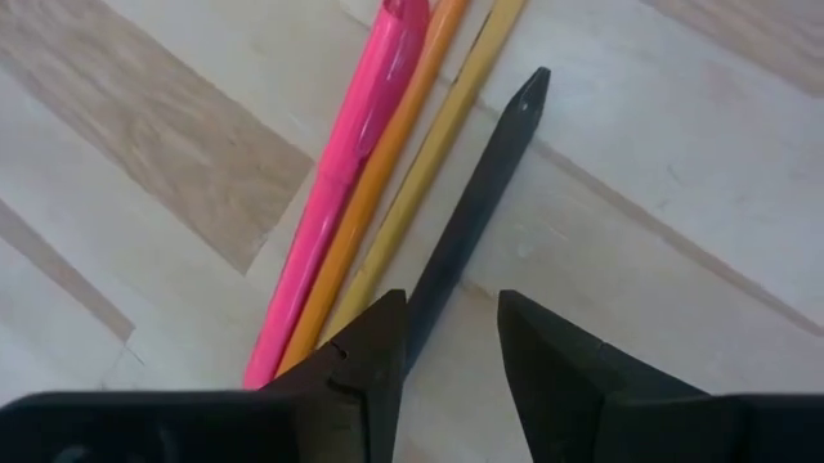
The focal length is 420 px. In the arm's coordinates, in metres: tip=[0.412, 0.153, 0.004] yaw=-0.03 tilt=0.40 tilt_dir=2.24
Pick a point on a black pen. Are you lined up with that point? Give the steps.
Black pen: at (465, 238)
Going straight down, the gripper lands at: (461, 293)
Error right in the picture ≈ 0.001 m
Error up in the picture ≈ 0.017 m
Picture right, in the arm's axes = (cos(yaw), sin(yaw)) = (cos(-0.03), sin(-0.03)) = (1.000, -0.030)
Picture up, in the arm's axes = (-sin(yaw), cos(yaw)) = (0.030, 1.000)
Move = error right × picture right + error up × picture up = 0.001 × (1.000, -0.030) + 0.017 × (0.030, 1.000) = (0.002, 0.017) m
Target = tip + move = (0.412, 0.153) + (0.002, 0.017) = (0.414, 0.170) m
Length of the move = √(0.002² + 0.017²) = 0.017 m
Lined up (within 0.02 m)? 0.017 < 0.02, so yes
